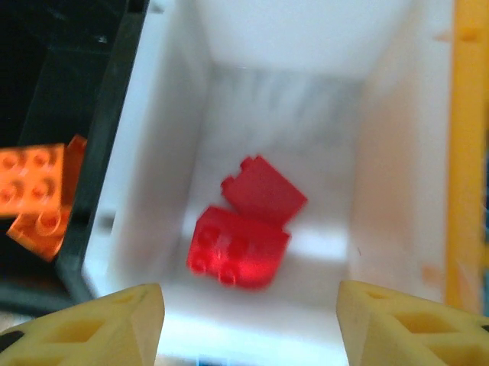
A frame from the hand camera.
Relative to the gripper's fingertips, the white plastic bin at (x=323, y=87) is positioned 1.9 inches right, 1.8 inches up and 5.1 inches forward.
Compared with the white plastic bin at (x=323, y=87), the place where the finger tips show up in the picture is lower.
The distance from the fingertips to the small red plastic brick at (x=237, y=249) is 2.1 inches.
